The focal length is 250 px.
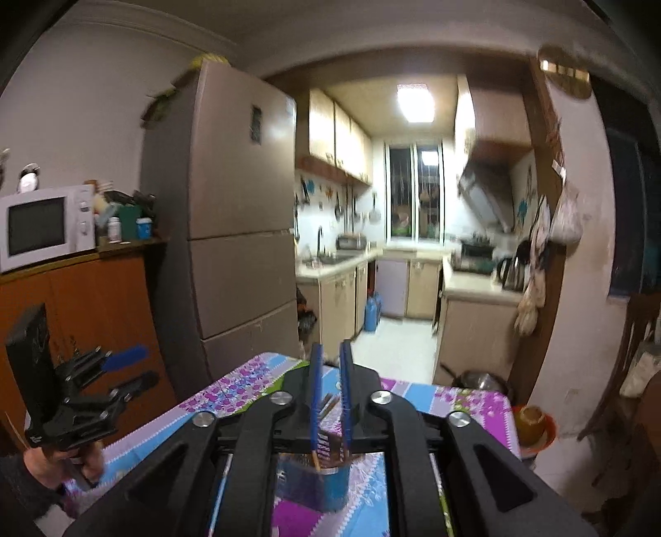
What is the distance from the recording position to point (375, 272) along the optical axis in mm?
2912

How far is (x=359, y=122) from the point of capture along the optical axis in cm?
250.5

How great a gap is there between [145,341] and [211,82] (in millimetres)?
1039

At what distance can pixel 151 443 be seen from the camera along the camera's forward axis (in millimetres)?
360

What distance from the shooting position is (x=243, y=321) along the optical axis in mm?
977

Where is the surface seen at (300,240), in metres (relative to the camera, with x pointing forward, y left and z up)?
(2.377, 0.278, 0.384)

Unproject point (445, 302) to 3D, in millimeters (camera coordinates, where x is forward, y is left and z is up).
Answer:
(1399, -684, -125)

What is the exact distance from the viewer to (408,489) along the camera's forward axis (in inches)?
1.57

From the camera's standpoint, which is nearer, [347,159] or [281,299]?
[281,299]

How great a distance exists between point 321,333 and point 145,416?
1276 mm

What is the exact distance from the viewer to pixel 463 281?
1.498m

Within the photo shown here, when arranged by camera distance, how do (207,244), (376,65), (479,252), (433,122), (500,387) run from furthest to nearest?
(433,122)
(479,252)
(500,387)
(376,65)
(207,244)

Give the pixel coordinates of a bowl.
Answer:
[549, 431]

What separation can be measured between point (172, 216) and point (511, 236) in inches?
85.98

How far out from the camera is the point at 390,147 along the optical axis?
2.951 meters

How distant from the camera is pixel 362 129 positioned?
2630mm

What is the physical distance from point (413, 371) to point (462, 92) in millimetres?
2154

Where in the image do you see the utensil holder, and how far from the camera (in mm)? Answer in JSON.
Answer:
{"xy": [313, 478], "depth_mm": 250}

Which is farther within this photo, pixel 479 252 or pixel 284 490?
pixel 479 252
